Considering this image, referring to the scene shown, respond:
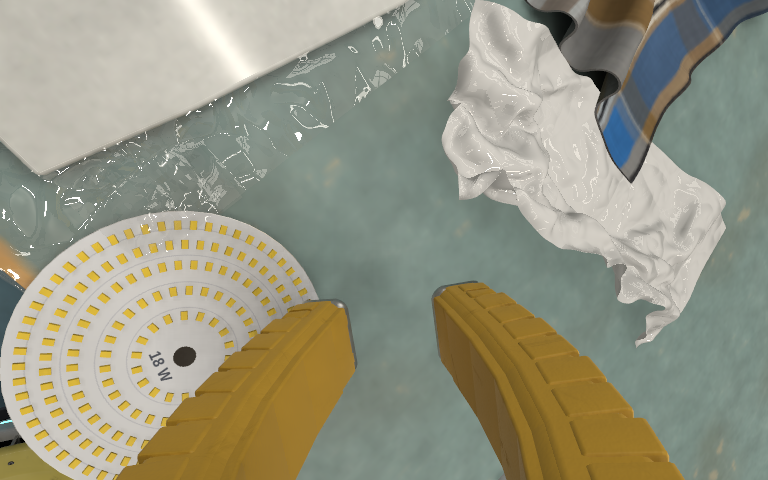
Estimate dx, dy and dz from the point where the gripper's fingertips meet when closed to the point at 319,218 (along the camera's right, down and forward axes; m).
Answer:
(-0.030, -0.042, 0.021)

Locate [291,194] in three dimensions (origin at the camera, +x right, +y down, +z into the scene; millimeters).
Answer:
(-36, -18, 180)

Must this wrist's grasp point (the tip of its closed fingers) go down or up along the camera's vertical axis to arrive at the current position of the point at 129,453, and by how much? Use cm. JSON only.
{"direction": "down", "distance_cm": 4.5}

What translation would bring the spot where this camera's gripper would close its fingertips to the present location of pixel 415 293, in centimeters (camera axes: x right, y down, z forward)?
(1.1, -0.8, 4.7)

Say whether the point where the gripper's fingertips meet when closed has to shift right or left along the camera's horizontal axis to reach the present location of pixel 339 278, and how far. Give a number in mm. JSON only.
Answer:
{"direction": "left", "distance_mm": 22}

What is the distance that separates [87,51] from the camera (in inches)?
5.54

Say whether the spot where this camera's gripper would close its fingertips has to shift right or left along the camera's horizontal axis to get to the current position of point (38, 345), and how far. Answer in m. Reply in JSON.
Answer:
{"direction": "left", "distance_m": 0.117}

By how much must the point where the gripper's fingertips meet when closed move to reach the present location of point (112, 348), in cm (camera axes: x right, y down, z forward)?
(-9.8, 0.5, -0.6)

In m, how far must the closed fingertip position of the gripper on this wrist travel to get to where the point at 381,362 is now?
0.050

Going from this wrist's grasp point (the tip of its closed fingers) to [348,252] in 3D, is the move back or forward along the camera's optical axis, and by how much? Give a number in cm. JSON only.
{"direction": "forward", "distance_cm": 2.9}

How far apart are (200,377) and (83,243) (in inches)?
2.50

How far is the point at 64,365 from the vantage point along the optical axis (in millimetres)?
154

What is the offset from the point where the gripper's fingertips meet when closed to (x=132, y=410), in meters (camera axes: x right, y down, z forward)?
(-0.095, 0.029, 0.000)

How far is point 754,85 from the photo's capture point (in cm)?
30.3

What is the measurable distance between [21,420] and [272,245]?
99mm

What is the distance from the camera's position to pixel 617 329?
28.1cm

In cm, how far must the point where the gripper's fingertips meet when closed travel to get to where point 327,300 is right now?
2.6

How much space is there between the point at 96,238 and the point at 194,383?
64mm

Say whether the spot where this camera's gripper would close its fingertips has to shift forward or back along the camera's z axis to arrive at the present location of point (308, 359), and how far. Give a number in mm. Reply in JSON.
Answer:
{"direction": "back", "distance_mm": 34}

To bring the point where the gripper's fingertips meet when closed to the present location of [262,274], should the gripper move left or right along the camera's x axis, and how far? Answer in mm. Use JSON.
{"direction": "left", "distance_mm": 51}
